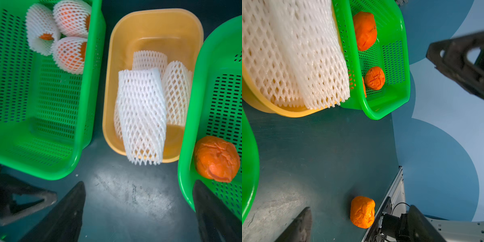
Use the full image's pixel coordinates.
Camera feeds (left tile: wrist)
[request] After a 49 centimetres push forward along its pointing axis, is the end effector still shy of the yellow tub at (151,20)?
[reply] no
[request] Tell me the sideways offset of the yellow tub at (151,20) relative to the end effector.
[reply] In the left-right direction, the yellow tub at (151,20) is displaced from the claw by 28 millimetres right.
